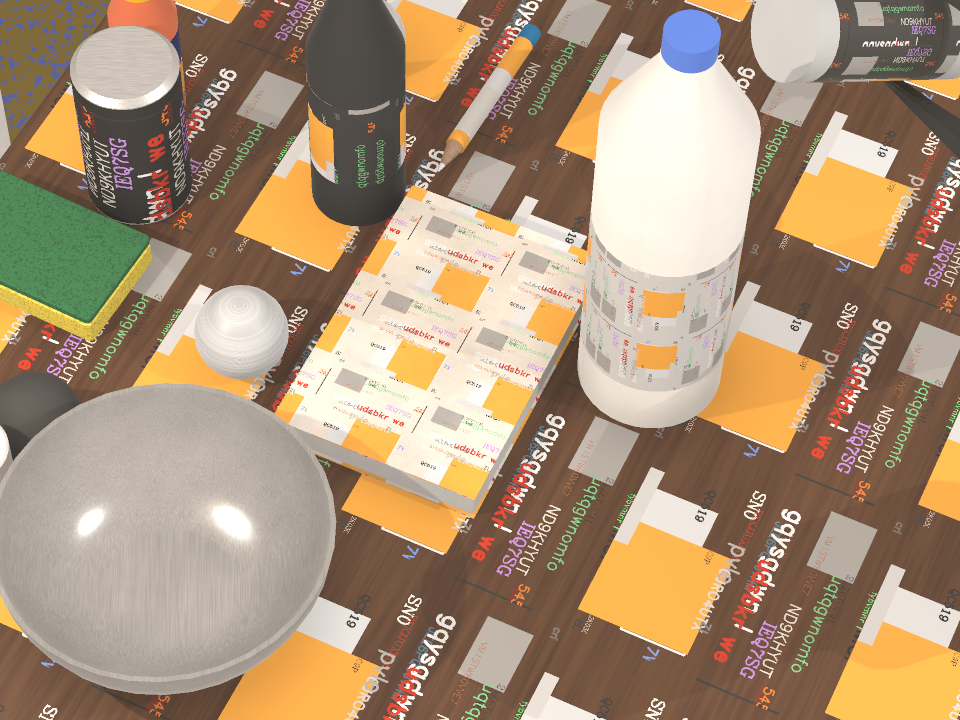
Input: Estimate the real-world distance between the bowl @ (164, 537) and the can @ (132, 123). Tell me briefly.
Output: Best guess: 0.8 feet.
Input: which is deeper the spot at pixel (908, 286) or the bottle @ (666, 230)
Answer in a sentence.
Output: It would be the spot at pixel (908, 286).
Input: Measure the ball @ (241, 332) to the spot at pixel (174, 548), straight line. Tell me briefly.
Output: About 0.4 feet.
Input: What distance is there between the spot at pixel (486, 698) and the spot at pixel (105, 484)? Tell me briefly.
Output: Estimated: 0.8 feet.
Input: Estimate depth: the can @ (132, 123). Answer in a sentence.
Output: That's 5.4 feet.
